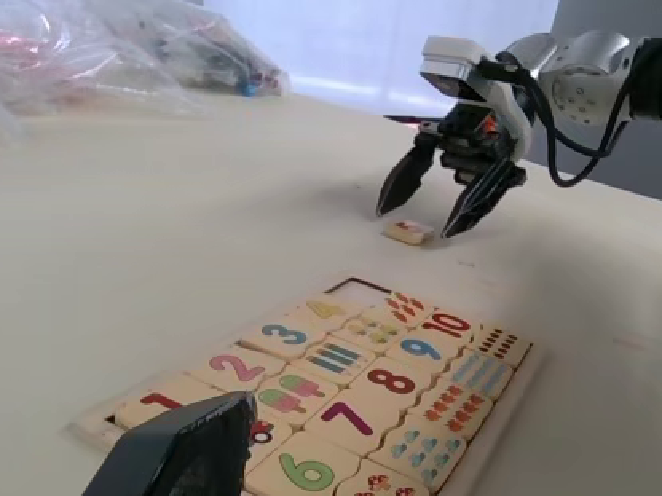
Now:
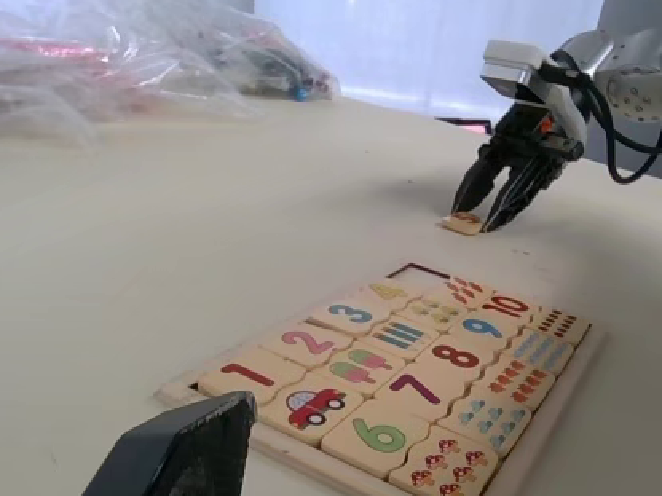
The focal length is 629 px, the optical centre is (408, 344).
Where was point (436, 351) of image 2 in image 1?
[371, 376]
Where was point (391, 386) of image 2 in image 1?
[322, 416]
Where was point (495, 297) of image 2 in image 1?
[436, 315]
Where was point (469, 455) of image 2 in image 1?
[399, 492]
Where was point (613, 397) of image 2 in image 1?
[550, 423]
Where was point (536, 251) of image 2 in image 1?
[481, 263]
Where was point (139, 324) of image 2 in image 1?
[55, 348]
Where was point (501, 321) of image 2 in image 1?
[441, 341]
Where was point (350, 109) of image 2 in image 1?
[299, 106]
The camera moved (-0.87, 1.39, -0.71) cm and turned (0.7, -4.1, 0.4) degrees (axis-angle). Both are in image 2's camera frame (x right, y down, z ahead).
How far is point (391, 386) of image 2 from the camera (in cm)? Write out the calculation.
Match in image 1: (322, 416)
Lens distortion: small
Without the rotation = (322, 416) rotated by (-0.7, 4.1, -0.4) degrees = (368, 424)
Disparity in y = 424 - 386 = 38 px
Pixels from centre = 424 - 344 = 80 px
Depth = (focal length × move down - pixels from centre × move ahead) / disparity = (629 × 1.39 - 80 × (-0.71)) / 38 = (874.31 - (-56.8)) / 38 = 931.11 / 38 = 24.5 cm
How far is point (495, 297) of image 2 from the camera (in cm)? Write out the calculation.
Match in image 1: (436, 315)
Lens distortion: small
Without the rotation = (436, 315) rotated by (-0.7, 4.1, -0.4) degrees = (481, 322)
Disparity in y = 322 - 297 = 25 px
Pixels from centre = 322 - 344 = -22 px
Depth = (focal length × move down - pixels from centre × move ahead) / disparity = (629 × 1.39 - (-22) × (-0.71)) / 25 = (874.31 - 15.62) / 25 = 858.69 / 25 = 34.3 cm
